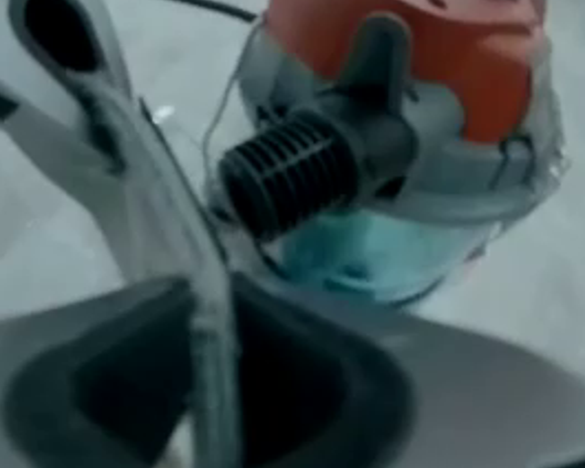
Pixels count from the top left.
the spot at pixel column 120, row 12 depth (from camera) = 91.2 centimetres.
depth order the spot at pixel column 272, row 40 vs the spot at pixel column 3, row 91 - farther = The spot at pixel column 272, row 40.
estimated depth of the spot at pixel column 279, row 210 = 14.5 centimetres.
